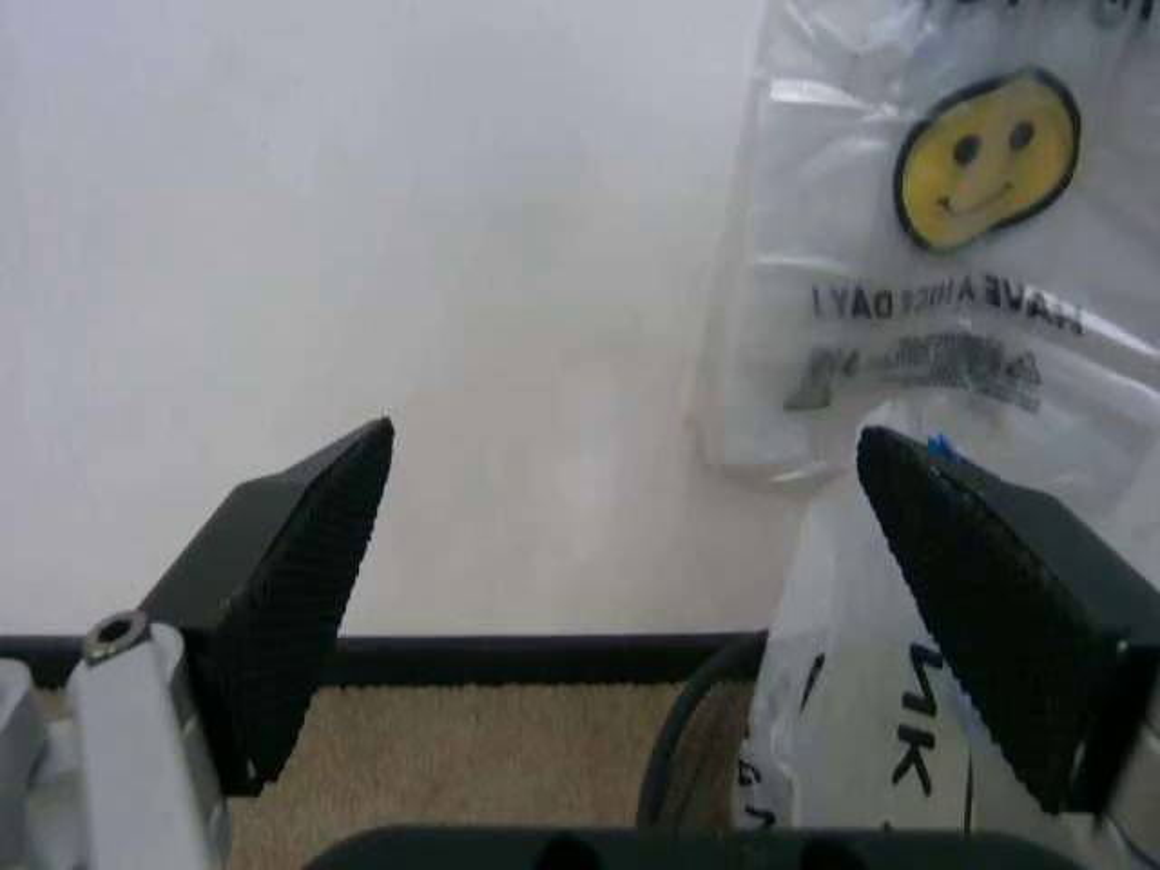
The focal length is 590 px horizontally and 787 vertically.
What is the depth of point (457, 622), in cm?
56.3
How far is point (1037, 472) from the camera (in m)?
0.430
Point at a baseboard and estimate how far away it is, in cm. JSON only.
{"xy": [557, 657], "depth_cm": 58.0}
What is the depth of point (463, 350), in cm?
44.5
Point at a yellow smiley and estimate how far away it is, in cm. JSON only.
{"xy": [992, 154], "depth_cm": 35.6}
